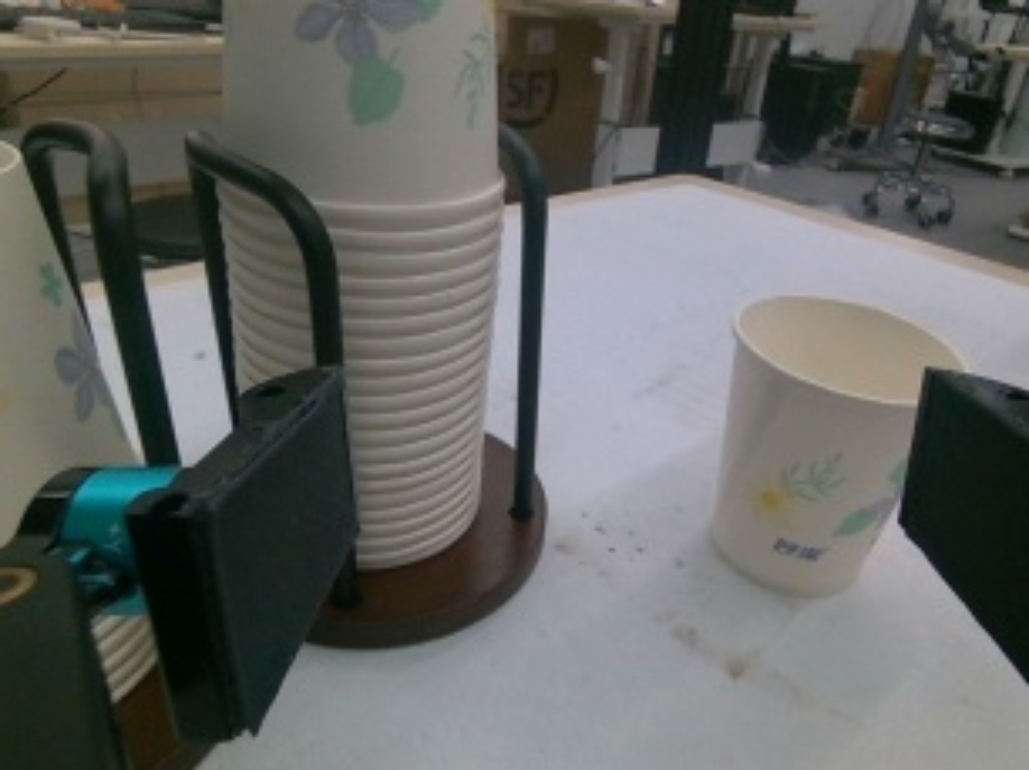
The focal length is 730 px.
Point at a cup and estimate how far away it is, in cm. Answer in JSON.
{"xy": [835, 358], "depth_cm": 25.5}
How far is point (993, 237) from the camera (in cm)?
310.9
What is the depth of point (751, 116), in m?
2.792
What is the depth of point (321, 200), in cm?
16.0
